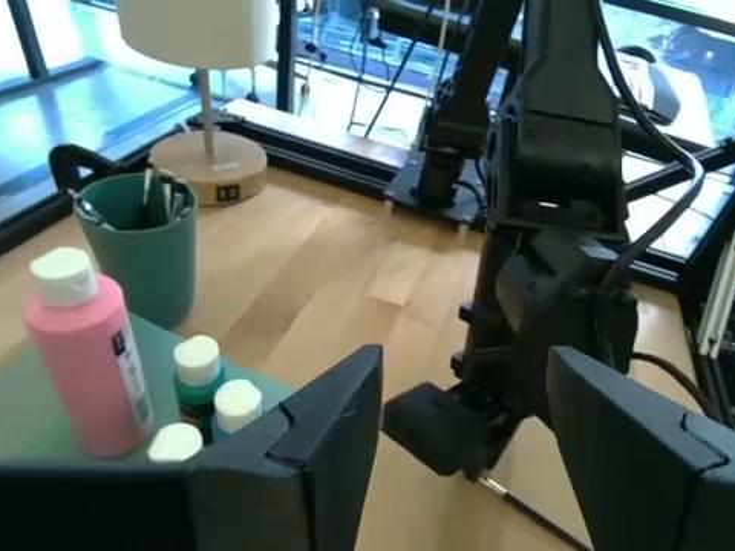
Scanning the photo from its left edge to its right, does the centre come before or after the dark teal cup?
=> after
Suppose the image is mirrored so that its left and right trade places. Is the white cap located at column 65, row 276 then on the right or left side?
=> right
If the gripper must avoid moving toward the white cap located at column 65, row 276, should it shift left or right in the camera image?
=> right
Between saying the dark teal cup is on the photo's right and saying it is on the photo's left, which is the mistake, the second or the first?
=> the first
